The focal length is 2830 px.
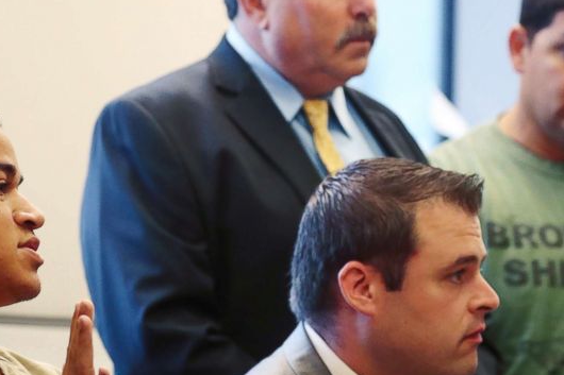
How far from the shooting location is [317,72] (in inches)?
213

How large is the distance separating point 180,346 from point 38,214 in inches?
28.5

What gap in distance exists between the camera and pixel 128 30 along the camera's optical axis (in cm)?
686

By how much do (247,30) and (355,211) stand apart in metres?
1.10

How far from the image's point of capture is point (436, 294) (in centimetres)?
443

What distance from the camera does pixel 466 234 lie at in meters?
4.52

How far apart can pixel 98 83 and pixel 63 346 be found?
0.66 meters

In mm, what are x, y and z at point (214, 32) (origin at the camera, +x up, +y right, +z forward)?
(394, -171, 7178)

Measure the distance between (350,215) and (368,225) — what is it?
4cm

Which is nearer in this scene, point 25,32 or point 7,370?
point 7,370

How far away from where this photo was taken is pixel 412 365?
170 inches

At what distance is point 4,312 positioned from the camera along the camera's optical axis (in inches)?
249

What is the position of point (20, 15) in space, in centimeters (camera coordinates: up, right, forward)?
(40, -60, 649)

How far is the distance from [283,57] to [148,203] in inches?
23.8

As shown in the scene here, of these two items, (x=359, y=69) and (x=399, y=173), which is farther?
(x=359, y=69)

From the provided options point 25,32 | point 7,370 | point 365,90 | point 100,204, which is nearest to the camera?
point 7,370

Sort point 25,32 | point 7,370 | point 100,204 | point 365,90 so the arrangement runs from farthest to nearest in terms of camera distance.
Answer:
1. point 365,90
2. point 25,32
3. point 100,204
4. point 7,370

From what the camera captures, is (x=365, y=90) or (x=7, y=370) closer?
(x=7, y=370)

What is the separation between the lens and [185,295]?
4.80m

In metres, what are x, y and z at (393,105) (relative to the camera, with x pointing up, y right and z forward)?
(0.27, 0.37, 9.44)

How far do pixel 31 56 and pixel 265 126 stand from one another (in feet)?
4.53

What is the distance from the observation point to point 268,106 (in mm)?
5319

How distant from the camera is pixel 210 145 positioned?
5121 millimetres
